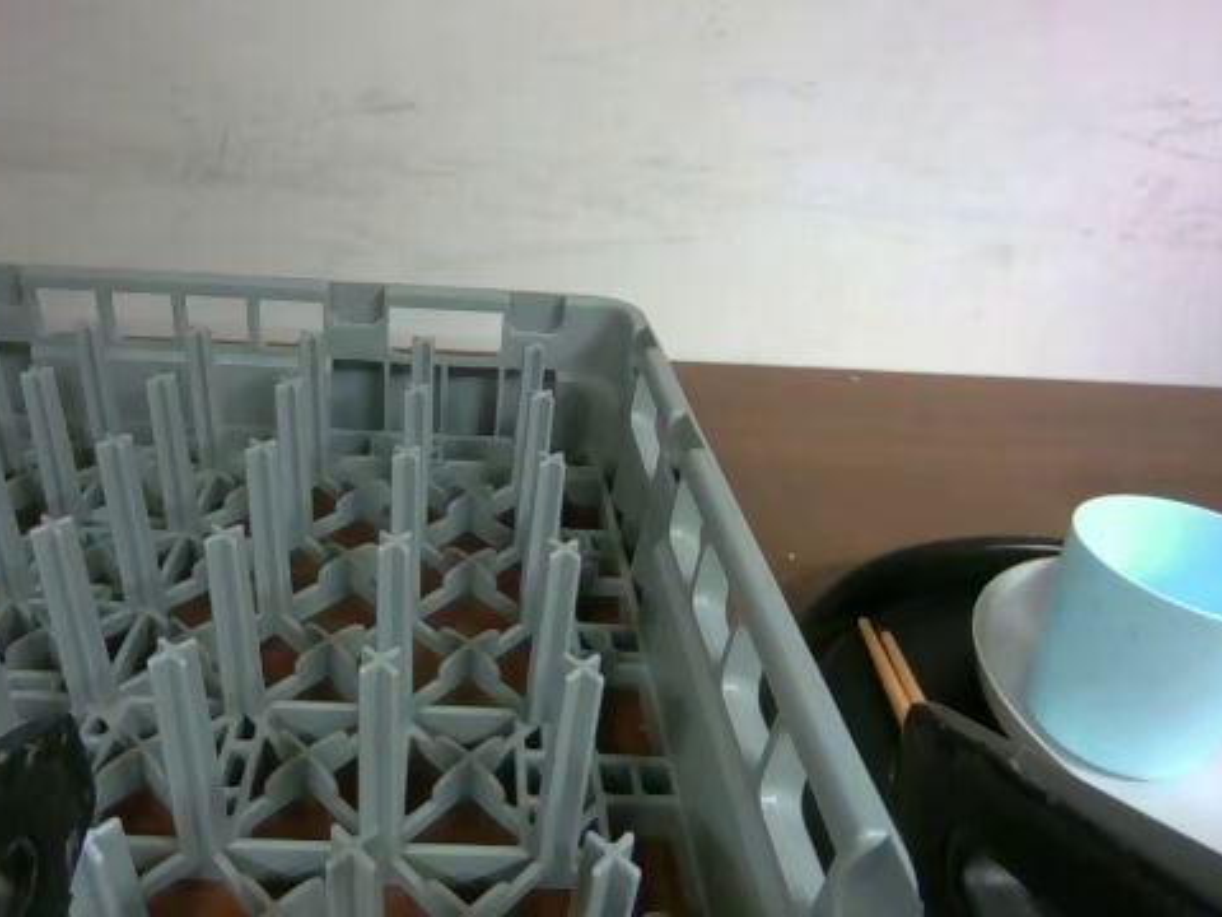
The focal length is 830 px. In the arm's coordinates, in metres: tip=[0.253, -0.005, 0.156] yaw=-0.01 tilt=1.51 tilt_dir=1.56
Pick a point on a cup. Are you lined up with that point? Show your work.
Cup: at (1172, 648)
Where the gripper would land, going straight down: below the picture
Offset right in the picture ≈ 0.227 m
Offset up in the picture ≈ 0.134 m
Picture right, in the arm's axes = (cos(yaw), sin(yaw)) = (cos(-0.01), sin(-0.01)) = (1.000, -0.010)
Picture up, in the arm's axes = (-sin(yaw), cos(yaw)) = (0.010, 1.000)
Move = offset right · picture right + offset up · picture up = 0.227 · (1.000, -0.010) + 0.134 · (0.010, 1.000) = (0.228, 0.132) m
Target = tip + move = (0.253, -0.005) + (0.228, 0.132) = (0.481, 0.127) m
Distance to move = √(0.228² + 0.132²) = 0.263 m
Lined up (within 0.02 m)? 0.263 ≥ 0.02, so no
